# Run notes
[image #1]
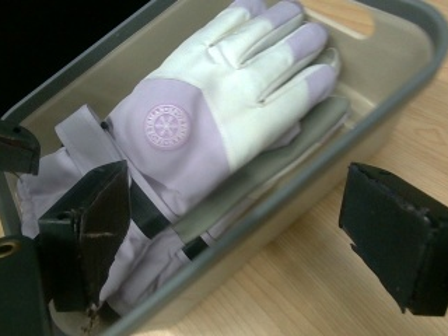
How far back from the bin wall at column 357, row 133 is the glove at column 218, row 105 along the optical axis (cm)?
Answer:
About 4.3cm further away.
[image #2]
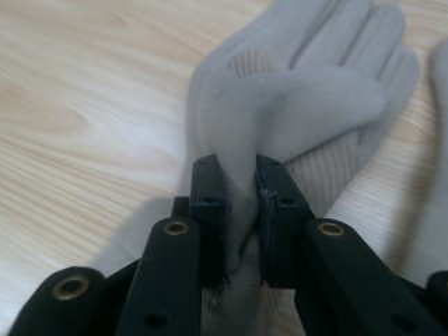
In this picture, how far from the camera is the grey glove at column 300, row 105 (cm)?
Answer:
Roughly 11.4cm from the viewpoint.
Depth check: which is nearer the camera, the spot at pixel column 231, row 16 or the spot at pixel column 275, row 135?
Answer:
The spot at pixel column 275, row 135, it seems.
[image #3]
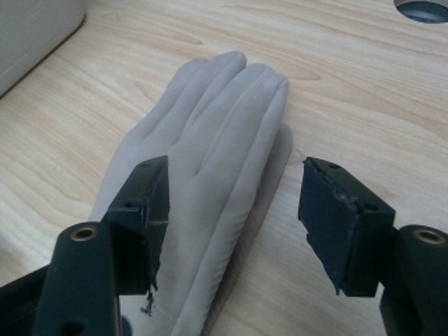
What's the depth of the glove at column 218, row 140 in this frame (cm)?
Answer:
Around 14.8cm.
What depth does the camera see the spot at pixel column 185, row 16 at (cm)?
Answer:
That's 26.6cm.
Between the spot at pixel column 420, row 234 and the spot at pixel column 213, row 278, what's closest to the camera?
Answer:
Pretty sure it's the spot at pixel column 420, row 234.
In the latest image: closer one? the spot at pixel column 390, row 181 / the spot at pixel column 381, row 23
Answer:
It looks like the spot at pixel column 390, row 181 is nearer.
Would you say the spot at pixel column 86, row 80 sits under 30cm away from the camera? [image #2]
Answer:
yep
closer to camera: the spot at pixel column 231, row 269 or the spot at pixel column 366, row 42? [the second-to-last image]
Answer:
The spot at pixel column 231, row 269 is nearer.
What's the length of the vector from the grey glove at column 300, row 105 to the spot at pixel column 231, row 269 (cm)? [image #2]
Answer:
About 6.4cm, straight-line.
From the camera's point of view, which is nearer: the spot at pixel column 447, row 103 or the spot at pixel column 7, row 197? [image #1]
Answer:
The spot at pixel column 7, row 197 is closest.
